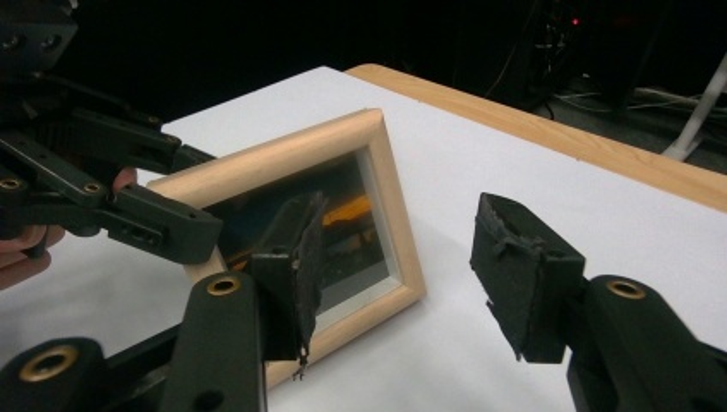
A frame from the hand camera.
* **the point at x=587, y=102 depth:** 175.4 cm
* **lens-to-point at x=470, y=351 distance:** 21.8 cm
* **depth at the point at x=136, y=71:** 83.9 cm
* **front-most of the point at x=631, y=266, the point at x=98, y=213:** The point at x=98, y=213
